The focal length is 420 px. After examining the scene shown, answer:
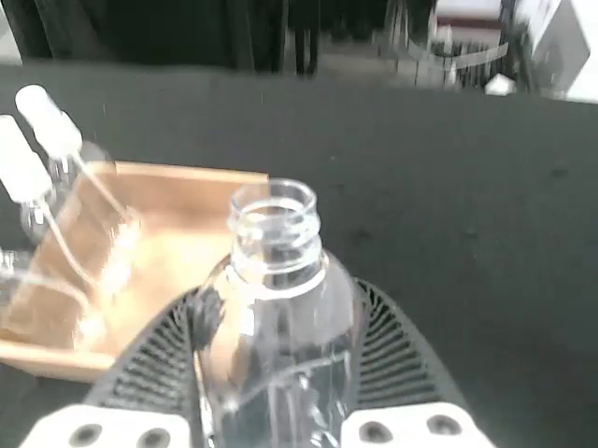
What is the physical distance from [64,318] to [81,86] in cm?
28.0

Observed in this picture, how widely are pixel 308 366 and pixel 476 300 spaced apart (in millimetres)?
235

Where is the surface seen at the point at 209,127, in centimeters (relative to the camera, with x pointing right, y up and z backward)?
(-8.3, 9.2, -42.0)

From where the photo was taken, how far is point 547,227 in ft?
1.063

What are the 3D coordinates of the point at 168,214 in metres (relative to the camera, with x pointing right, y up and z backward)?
(-0.107, 0.005, -0.364)

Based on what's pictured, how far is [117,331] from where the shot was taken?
0.310 metres

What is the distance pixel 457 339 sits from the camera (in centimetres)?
28.7

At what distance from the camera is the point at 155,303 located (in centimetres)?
32.0

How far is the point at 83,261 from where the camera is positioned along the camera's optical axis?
1.068ft

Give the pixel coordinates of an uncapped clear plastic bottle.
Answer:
(278,262)

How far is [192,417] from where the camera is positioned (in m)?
0.080

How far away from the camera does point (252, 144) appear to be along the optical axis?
1.322ft

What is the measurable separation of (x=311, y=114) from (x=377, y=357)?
0.349 m

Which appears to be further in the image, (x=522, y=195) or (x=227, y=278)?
(x=522, y=195)

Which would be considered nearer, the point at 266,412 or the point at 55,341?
the point at 266,412

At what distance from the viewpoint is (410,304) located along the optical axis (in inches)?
11.95

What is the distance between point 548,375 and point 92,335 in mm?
310
